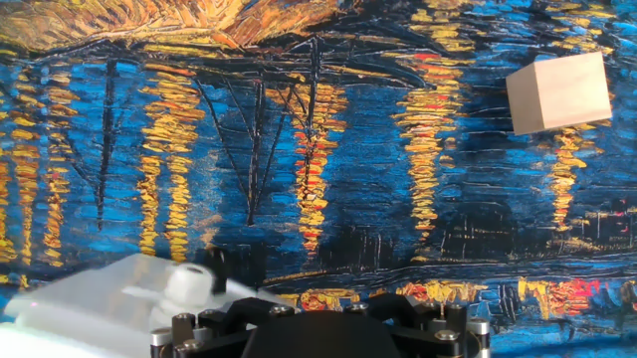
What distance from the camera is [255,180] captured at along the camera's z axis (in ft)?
1.486

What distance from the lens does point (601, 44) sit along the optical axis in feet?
1.481

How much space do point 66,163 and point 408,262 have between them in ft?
1.175

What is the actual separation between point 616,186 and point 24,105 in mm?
602

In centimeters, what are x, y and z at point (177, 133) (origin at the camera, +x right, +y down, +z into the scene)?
(-14.5, -5.2, 45.1)

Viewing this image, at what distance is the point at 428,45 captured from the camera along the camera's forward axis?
44.9 centimetres

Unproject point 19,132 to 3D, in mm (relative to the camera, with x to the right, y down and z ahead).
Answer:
(-302, -52, 449)

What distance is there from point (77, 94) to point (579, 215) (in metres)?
0.520

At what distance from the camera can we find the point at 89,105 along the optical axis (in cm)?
44.9

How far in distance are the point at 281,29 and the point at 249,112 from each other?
89 millimetres

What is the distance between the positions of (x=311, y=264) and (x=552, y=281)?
248mm

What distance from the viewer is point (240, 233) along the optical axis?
455mm

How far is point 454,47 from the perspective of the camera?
45.0 cm

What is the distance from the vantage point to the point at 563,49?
1.482 feet

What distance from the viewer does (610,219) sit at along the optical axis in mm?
460

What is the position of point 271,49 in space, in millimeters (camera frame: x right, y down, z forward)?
(-51, -136, 449)

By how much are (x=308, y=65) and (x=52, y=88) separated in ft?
0.837

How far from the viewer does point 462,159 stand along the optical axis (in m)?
0.455
